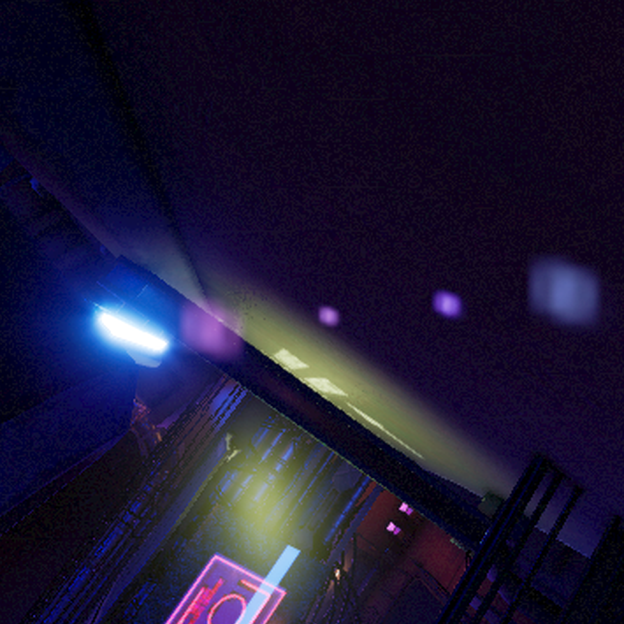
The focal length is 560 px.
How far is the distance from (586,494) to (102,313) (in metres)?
5.35

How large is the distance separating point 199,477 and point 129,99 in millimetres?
10911

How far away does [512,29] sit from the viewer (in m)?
0.90

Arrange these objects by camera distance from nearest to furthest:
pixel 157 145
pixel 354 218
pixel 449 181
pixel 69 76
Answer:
pixel 449 181 < pixel 354 218 < pixel 69 76 < pixel 157 145

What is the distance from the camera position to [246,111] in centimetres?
192

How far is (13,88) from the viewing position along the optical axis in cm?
248

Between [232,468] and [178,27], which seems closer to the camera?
[178,27]

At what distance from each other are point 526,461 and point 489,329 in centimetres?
232

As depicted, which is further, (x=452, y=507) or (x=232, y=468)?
(x=232, y=468)

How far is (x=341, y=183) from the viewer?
1913 millimetres

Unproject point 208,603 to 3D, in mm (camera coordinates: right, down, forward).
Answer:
(-2701, 7897, 15700)

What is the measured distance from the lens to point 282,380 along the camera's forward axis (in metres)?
6.13

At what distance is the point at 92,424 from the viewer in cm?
249

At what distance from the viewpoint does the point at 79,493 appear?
5955cm

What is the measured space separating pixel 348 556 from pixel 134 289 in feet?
123

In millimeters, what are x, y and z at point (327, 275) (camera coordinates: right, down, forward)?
(103, -203, 3097)

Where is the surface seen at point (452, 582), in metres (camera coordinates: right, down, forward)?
(8.01, 15.19, 30.84)

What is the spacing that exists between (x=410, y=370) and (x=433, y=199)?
96.0 inches

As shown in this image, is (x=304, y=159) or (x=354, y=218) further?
(x=354, y=218)

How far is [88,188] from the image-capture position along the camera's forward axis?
3.73 meters

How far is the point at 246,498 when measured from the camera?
17.9 m

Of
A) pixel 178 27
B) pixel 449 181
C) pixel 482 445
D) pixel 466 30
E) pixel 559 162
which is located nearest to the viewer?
pixel 466 30

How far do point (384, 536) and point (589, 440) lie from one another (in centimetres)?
4008
